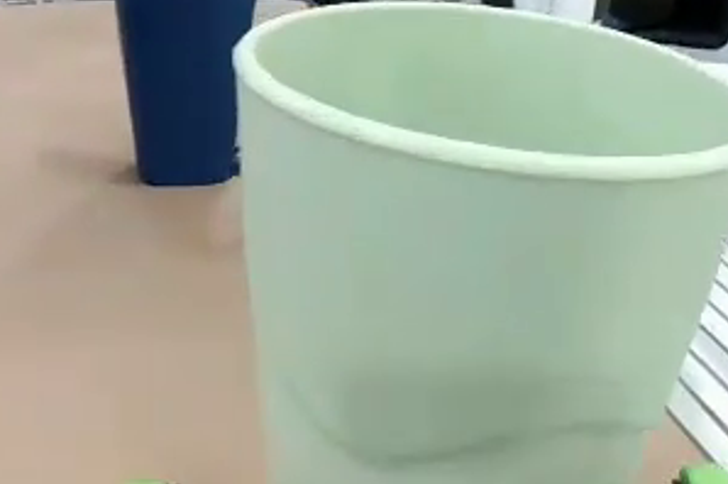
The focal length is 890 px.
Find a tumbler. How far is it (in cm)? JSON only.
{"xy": [489, 385], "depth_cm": 12.1}
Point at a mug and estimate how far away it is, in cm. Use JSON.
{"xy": [186, 64], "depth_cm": 41.9}
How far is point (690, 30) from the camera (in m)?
2.55
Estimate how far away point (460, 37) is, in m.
0.17
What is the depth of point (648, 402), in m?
0.14
